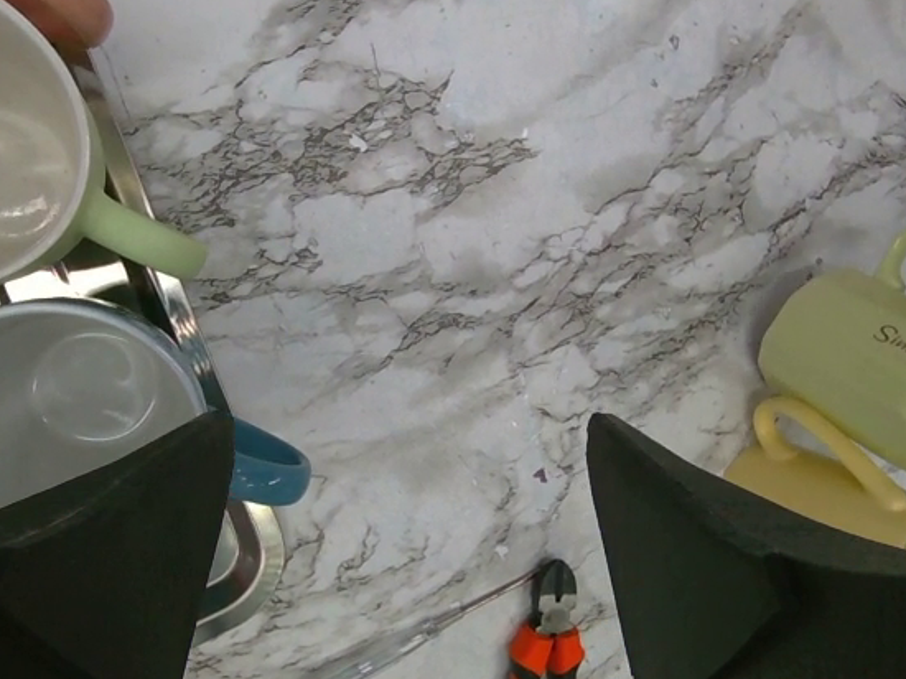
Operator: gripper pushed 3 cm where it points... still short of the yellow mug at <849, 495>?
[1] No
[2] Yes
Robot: [2]
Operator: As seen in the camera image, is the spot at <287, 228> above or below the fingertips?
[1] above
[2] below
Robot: [1]
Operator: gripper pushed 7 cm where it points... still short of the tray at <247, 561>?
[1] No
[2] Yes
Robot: [1]
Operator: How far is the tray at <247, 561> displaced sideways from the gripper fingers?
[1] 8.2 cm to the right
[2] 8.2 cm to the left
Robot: [2]
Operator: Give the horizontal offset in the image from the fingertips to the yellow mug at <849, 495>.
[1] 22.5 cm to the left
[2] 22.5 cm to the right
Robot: [2]
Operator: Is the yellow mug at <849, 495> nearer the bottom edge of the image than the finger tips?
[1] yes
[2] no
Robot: [1]
